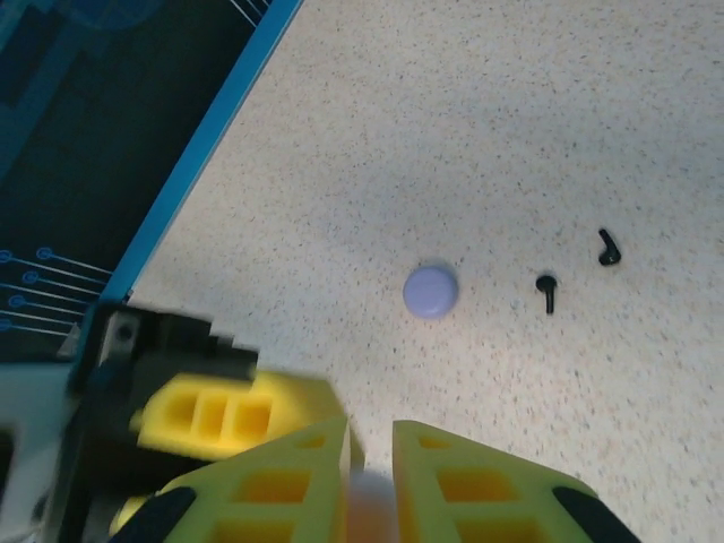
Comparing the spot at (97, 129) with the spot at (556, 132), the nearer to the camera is the spot at (556, 132).
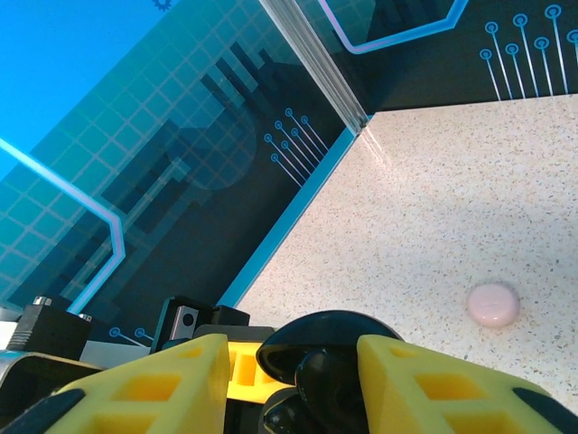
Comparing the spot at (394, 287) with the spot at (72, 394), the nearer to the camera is the spot at (72, 394).
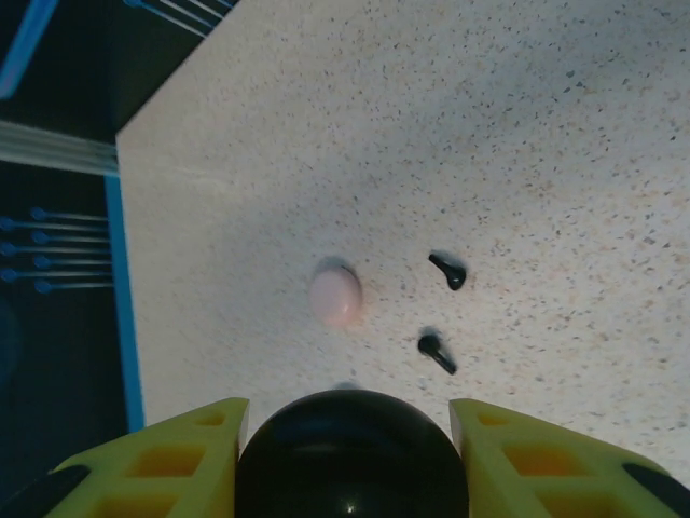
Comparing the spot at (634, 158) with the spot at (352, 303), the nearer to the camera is the spot at (634, 158).
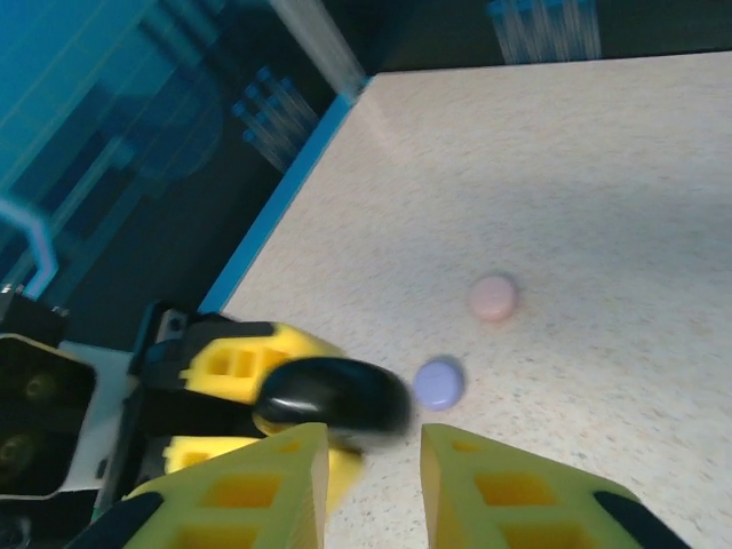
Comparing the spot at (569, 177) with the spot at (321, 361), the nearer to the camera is the spot at (321, 361).
